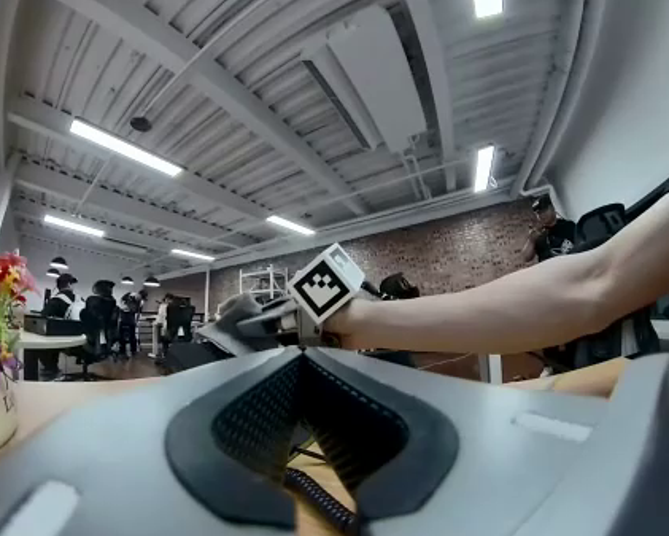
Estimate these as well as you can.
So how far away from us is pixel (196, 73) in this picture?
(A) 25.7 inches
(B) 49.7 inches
B

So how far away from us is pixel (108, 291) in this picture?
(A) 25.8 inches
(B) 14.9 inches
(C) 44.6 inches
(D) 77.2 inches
D

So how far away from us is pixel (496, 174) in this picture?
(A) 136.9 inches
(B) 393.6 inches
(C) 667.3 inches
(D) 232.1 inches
A

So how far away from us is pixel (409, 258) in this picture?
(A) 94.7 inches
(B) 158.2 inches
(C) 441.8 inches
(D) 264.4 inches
B

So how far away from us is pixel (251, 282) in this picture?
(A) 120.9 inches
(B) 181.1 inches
B

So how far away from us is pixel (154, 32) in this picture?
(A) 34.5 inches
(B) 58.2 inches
A

